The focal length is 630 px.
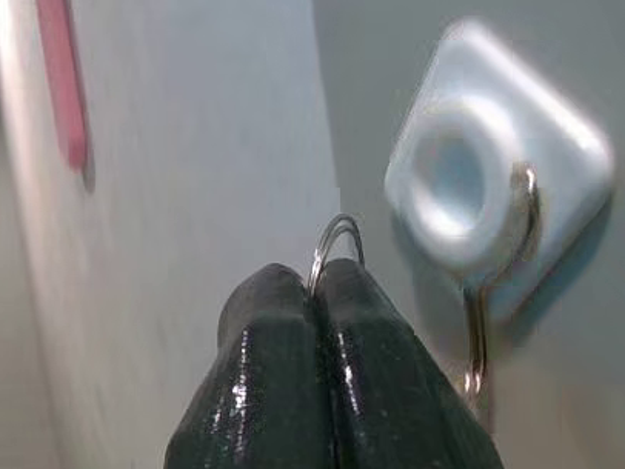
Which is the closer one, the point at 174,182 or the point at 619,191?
the point at 619,191

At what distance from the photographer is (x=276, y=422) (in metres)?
0.061

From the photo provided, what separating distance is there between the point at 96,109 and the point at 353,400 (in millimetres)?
483

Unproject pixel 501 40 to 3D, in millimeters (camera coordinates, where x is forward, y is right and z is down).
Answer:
(108, 31, -32)

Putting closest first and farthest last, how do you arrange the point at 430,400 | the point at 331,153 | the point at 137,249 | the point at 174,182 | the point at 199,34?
the point at 430,400, the point at 331,153, the point at 199,34, the point at 174,182, the point at 137,249

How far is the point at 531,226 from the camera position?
0.341 feet

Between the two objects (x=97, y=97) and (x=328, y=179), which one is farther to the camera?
(x=97, y=97)

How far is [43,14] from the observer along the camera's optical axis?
570mm

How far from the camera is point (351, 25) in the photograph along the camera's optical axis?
0.504ft

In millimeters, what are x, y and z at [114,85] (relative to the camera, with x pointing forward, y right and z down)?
(432, -139, -105)

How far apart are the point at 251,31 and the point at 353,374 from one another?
16.9 cm

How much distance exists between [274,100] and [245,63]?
0.027 metres

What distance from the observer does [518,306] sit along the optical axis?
11.2cm

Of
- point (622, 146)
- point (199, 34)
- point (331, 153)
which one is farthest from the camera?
point (199, 34)

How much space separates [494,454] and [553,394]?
4.6 cm

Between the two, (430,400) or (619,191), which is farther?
(619,191)

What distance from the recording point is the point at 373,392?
2.57 inches

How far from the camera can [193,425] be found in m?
0.063

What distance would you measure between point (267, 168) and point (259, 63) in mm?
35

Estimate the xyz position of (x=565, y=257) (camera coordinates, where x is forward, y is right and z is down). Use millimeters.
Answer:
(102, 40, 4)

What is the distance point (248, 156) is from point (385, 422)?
17.5 centimetres

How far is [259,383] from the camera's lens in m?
0.064

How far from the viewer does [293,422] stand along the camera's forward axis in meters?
0.061
